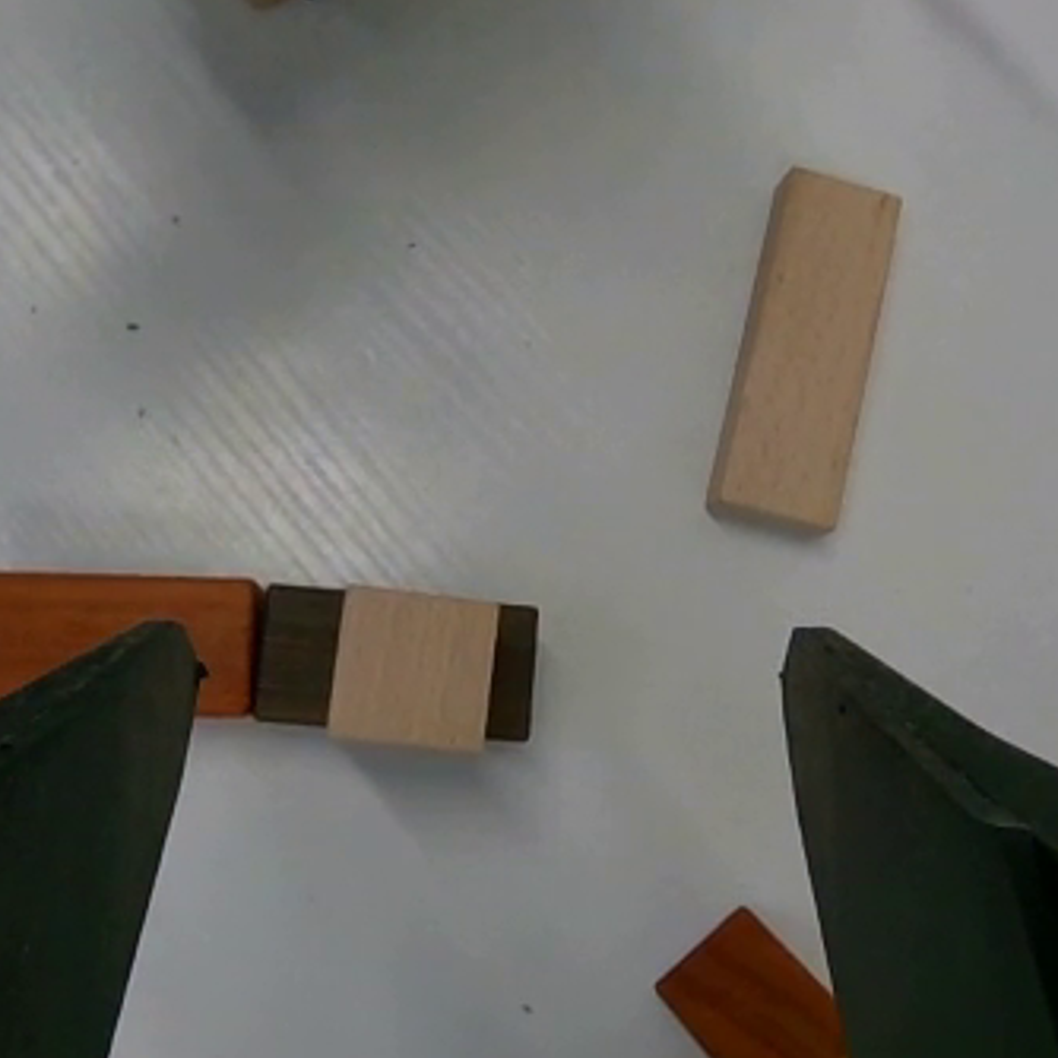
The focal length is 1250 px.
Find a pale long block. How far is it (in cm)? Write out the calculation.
Pixel: (806, 350)
Edge pixels: (768, 524), (845, 181)
Size in pixels = √((845 - 768)² + (524 - 181)²) = 352 px
Actual size ≈ 9.0 cm
Depth = focal length · actual size / size in pixels = 1250 · 9.0 / 352 = 32.0 cm
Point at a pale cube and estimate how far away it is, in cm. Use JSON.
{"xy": [416, 669], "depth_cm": 23.9}
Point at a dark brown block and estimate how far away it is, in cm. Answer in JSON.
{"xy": [286, 654], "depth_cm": 26.6}
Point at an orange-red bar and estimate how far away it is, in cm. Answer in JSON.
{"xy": [61, 612], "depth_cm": 26.2}
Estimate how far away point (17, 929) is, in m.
0.10
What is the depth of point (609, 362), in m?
0.32
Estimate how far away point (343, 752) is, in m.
0.29
